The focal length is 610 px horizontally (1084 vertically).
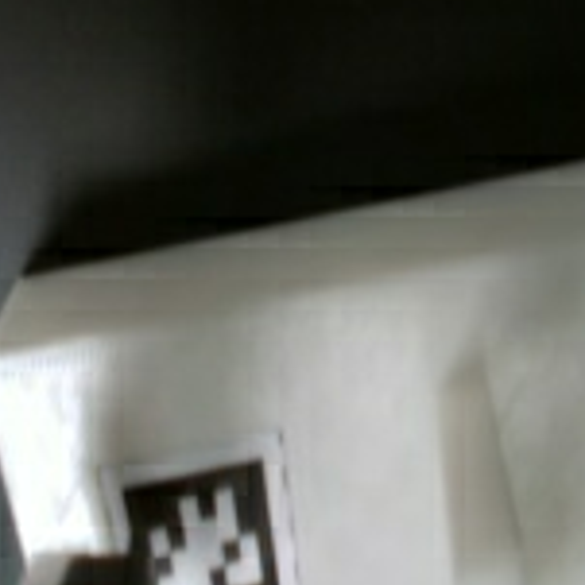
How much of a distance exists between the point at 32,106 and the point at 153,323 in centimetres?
2.4

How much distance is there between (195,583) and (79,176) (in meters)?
0.037

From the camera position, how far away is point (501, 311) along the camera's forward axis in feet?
0.252

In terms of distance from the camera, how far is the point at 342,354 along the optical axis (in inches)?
3.15

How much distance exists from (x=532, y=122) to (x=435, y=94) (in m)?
0.014

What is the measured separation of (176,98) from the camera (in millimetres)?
85

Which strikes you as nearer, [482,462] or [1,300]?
[482,462]

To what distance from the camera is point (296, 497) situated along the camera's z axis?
87mm

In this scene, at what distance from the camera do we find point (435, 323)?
0.255 ft

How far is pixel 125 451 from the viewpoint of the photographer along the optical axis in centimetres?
8.6

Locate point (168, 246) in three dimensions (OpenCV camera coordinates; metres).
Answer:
(-0.018, -0.004, 0.091)

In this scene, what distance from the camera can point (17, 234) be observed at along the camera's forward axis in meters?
0.092

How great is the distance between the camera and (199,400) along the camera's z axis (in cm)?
8.3

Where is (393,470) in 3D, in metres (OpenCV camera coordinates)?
(0.014, 0.014, 0.084)

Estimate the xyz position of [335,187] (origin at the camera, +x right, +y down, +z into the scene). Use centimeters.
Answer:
(0.6, -0.8, 8.7)

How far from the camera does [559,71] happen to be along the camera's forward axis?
8.0 centimetres

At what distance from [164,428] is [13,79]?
3.3cm

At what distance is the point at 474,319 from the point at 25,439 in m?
0.061

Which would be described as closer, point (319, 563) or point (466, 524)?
point (466, 524)

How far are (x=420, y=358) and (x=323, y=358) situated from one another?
13 mm

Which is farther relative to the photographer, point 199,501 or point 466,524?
point 199,501
